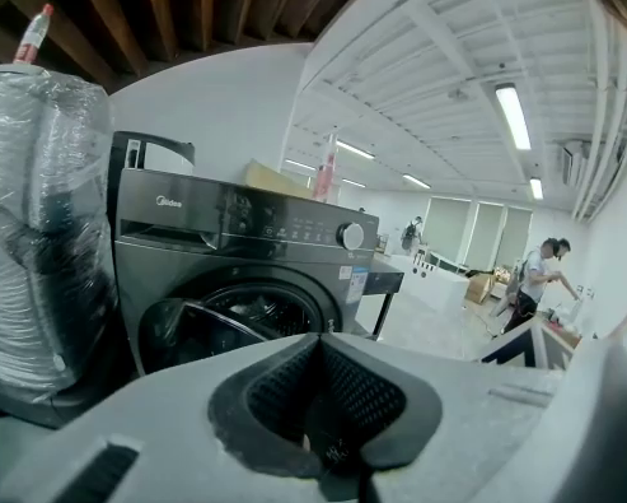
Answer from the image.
The distance from the camera to the spot at 384,276 is 3.8ft.
The spot at 463,289 has a depth from the camera of 9.5ft.
Along the viewing axis, the spot at 391,130 lies beyond the spot at 461,111 by 3.9ft.
The nearer to the camera, of the spot at 267,139 and the spot at 201,266, is the spot at 201,266.
Relative to the camera, the spot at 385,92 sits at a depth of 6.6ft.
Taking depth into account, the spot at 201,266 and the spot at 267,139 are 5.4ft apart.
The straight-line distance between the spot at 385,92 and the spot at 463,289 is 11.3ft.
The Euclidean distance from the spot at 461,111 to the spot at 384,276 measures 8.5ft.
